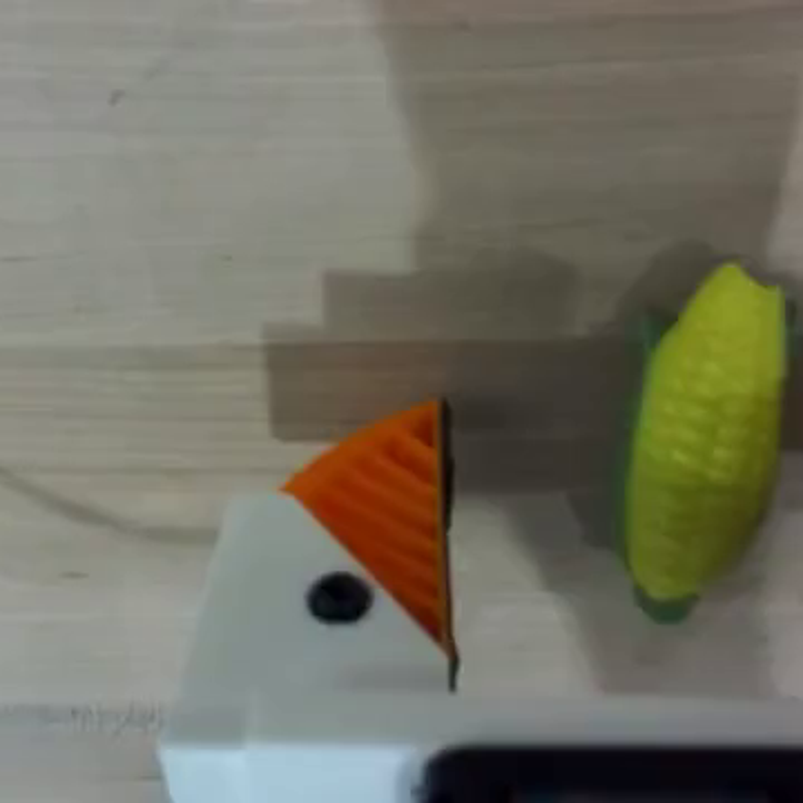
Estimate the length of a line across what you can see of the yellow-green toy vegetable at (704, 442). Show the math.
True size ≈ 3.2 cm
Edge pixels: (634, 427), (776, 458)
Size in the image = √((776 - 634)² + (458 - 427)²) = 145 px
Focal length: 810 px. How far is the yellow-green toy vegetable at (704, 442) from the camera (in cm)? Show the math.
Distance from the camera = focal length × true size / size in the image = 810 × 3.2 / 145 = 17.9 cm
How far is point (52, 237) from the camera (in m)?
0.185
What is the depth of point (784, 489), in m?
0.222
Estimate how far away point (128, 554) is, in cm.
23.8
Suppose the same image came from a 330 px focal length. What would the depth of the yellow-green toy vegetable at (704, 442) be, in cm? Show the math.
Distance from the camera = focal length × true size / size in the image = 330 × 3.2 / 145 = 7.3 cm
